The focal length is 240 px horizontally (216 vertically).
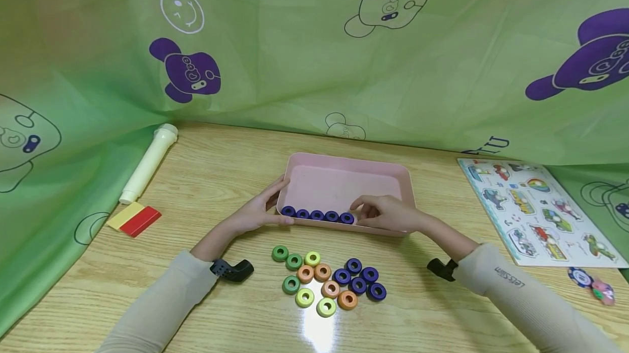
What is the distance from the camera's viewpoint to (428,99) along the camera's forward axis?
488 millimetres

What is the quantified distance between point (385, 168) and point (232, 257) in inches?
14.89

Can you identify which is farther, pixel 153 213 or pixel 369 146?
pixel 369 146

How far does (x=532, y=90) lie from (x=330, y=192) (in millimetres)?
397

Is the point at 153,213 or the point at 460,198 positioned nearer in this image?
the point at 153,213

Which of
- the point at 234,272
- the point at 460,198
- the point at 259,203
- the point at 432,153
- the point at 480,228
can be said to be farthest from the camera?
the point at 432,153

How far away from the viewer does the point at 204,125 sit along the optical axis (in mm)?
638

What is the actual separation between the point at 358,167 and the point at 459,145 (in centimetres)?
26.0

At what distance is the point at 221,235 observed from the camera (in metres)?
0.37

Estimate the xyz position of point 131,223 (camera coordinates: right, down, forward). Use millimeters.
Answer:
(-334, 95, 423)

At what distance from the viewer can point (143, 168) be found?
0.48m

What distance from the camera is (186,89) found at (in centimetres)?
51.2

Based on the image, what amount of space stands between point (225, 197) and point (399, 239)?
14.26 inches

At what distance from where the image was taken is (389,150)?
0.64 meters

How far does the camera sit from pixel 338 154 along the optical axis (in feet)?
1.99

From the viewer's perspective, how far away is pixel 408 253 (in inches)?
17.59

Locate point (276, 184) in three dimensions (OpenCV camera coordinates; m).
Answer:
(-0.075, 0.017, 0.459)

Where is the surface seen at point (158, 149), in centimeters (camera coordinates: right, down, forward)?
(-34.5, -6.7, 51.6)

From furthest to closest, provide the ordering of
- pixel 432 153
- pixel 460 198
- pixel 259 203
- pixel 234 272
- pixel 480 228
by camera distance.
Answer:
pixel 432 153 → pixel 460 198 → pixel 480 228 → pixel 259 203 → pixel 234 272

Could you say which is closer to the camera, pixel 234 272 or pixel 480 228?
pixel 234 272

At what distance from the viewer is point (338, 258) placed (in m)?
0.43

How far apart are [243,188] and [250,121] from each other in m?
0.23

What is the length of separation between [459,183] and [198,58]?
0.66 meters
